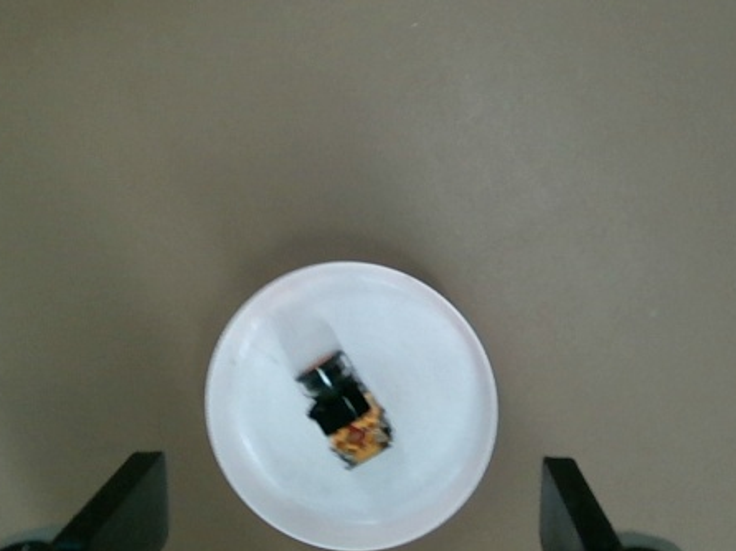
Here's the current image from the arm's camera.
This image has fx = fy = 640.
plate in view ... yes
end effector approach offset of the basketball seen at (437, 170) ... not visible
